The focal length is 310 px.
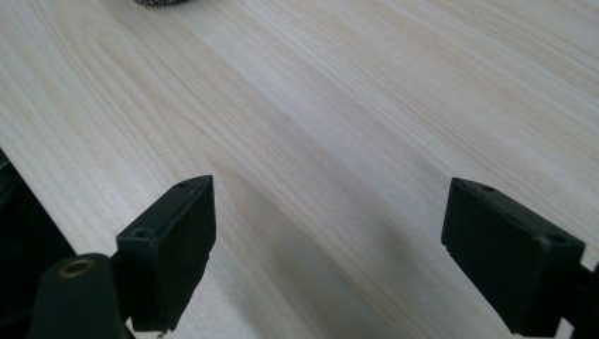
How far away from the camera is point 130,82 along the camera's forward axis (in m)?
0.153

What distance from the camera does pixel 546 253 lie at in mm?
62

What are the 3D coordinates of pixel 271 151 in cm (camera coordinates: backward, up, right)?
(-13.8, 0.8, -1.2)

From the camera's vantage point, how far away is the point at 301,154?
5.41 inches

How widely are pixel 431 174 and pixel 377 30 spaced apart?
79mm

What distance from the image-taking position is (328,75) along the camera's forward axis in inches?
5.87

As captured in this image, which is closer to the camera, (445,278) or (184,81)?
(445,278)

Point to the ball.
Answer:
(161,2)

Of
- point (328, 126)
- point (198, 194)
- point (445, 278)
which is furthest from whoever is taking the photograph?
point (328, 126)

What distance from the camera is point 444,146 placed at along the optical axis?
13.6 centimetres

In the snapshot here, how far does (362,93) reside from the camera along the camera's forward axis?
0.477ft

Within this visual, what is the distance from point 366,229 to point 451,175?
4.4cm

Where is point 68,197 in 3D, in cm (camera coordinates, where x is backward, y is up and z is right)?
(-13.7, -1.2, -10.3)

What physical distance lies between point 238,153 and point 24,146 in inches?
4.08

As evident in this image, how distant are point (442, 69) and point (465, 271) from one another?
0.101 m

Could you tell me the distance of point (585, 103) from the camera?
0.454 feet

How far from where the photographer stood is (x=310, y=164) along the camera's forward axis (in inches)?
5.35

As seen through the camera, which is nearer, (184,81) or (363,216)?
(363,216)
